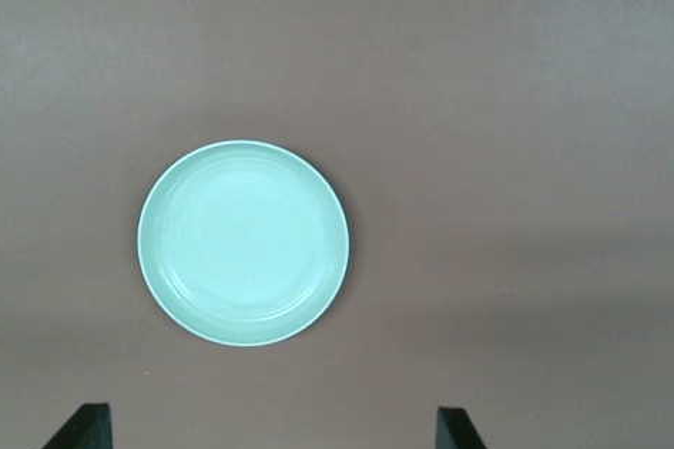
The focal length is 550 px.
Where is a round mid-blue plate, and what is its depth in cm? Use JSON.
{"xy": [244, 237], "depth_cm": 53.4}
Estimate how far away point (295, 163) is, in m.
0.508
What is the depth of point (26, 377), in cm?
57.1
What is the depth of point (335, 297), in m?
0.548
